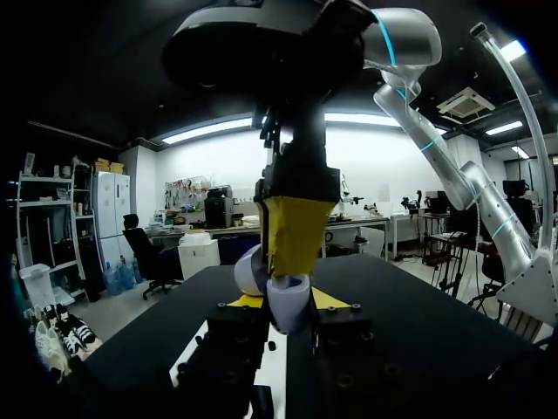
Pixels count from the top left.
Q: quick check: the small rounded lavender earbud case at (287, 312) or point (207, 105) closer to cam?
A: The small rounded lavender earbud case at (287, 312)
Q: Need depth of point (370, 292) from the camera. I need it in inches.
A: ~15.1 in
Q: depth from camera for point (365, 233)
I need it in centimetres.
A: ~301.8 cm
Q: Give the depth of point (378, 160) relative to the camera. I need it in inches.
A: ~122.8 in
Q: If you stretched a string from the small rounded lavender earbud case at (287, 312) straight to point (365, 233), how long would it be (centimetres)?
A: ~319.4 cm
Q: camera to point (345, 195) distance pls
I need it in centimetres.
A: ~267.2 cm
